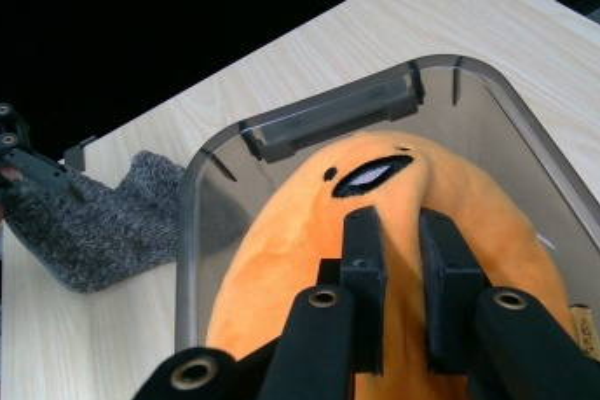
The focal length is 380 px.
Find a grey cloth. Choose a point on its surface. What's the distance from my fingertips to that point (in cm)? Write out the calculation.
Where the fingertips would meet: pixel (387, 231), depth ≈ 11.2 cm
Grey cloth: pixel (102, 240), depth ≈ 29.7 cm
Forward = object depth - fingertip depth = 29.7 - 11.2 = 18.5 cm
Right of the fingertips ≈ -21.0 cm
Down from the fingertips ≈ 1.8 cm
Straight-line distance = sqrt(forward^2 + right^2 + down^2) = sqrt(18.5^2 + (-21.0)^2 + 1.8^2) = 28.0 cm
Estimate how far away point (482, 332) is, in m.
0.067
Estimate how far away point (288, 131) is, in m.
0.204
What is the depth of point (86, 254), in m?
0.301
